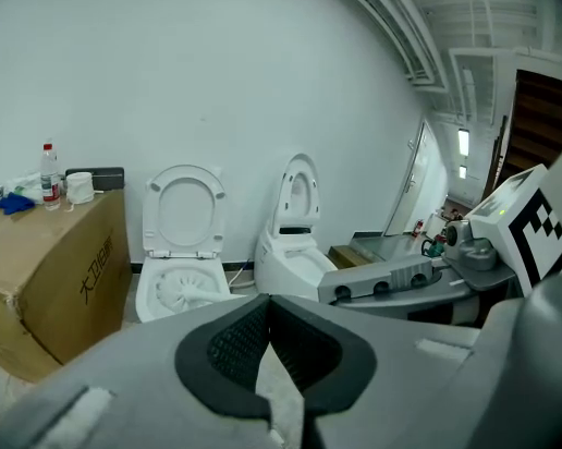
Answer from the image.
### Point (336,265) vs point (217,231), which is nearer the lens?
point (217,231)

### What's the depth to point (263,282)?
107.6 cm

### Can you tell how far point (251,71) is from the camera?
70.9 cm

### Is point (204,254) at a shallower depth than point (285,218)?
yes

